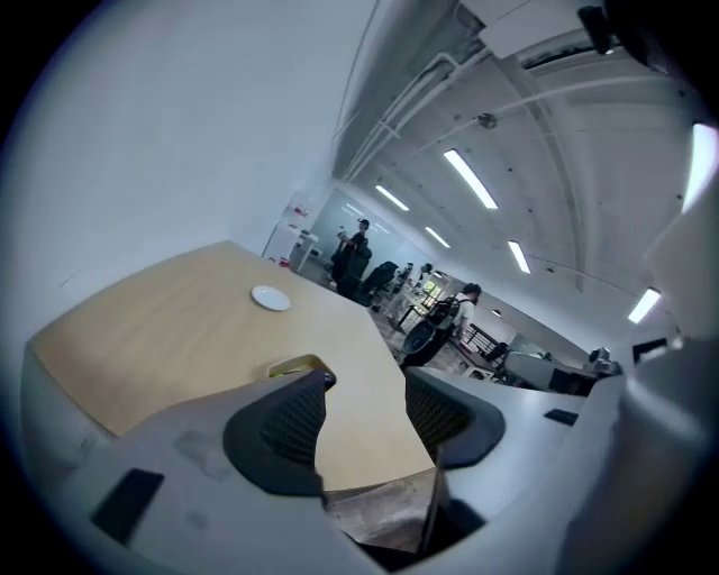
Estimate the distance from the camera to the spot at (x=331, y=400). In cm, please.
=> 37.1 centimetres
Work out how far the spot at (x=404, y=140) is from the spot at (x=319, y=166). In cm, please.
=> 210.8 centimetres
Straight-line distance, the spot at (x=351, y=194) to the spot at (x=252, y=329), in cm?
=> 495.6 centimetres
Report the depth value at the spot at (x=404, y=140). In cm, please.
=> 276.5 centimetres
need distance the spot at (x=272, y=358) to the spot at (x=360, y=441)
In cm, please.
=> 28.8 centimetres
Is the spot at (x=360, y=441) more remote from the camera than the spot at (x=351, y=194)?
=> no
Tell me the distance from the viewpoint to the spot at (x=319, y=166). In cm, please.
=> 201.9 centimetres
